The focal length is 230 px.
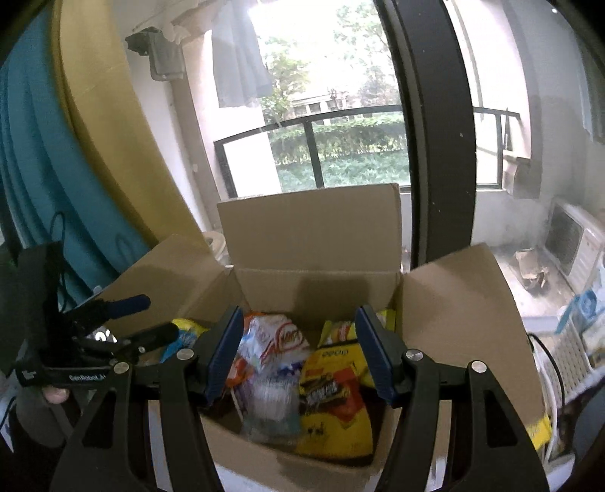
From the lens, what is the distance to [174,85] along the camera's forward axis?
1.25 metres

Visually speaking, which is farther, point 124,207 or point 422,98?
point 124,207

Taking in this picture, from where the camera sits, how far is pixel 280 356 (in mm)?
251

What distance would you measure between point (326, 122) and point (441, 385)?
168.2 cm

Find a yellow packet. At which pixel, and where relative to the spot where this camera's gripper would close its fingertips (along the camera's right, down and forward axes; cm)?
[333,401], offset (3.4, 12.4, 7.4)

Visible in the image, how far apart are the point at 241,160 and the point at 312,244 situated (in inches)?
65.36

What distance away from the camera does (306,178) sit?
5.641 ft

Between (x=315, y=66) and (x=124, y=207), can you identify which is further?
(x=315, y=66)

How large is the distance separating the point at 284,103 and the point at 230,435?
5.741 ft

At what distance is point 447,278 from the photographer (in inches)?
8.10

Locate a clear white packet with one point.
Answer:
[272,394]

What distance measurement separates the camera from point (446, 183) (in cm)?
20.6

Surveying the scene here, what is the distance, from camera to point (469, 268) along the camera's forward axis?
19.0 centimetres

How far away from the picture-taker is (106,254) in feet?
1.00

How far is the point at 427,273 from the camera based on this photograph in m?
0.23

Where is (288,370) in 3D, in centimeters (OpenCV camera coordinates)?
(-1.4, 15.5, 26.6)

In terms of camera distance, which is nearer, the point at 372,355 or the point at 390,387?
the point at 390,387

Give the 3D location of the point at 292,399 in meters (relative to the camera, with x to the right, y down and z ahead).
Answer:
(-0.009, 0.183, 0.238)

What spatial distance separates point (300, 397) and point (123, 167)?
39.3 cm
